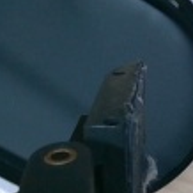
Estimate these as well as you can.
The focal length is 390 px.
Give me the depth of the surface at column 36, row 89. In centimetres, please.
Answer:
27.0 cm
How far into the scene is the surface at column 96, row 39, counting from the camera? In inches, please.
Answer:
10.5 in
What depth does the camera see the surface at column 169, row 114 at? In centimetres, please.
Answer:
25.7 cm
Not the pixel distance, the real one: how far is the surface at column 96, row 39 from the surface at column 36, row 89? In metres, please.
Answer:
0.052 m
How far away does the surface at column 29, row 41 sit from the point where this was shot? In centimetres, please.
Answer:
27.3 cm
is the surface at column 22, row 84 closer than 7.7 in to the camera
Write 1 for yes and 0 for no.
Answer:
0
